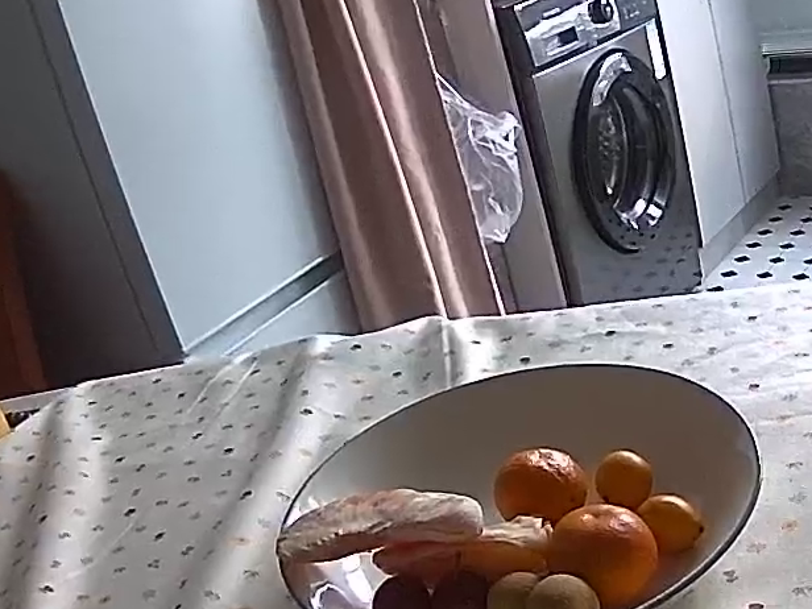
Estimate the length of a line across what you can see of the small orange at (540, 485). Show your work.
Actual span ≈ 4.0 cm
Endpoints: (493, 485), (588, 485)
Apparent span = 588 - 493 = 95 px
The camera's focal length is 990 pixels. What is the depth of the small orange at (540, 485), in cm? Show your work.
Depth = focal length · actual span / apparent span = 990 · 4.0 / 95 = 41.7 cm
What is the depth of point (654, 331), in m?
0.587
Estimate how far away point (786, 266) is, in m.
2.363
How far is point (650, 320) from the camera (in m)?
0.604
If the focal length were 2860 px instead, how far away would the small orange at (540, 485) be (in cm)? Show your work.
Depth = focal length · actual span / apparent span = 2860 · 4.0 / 95 = 120.4 cm
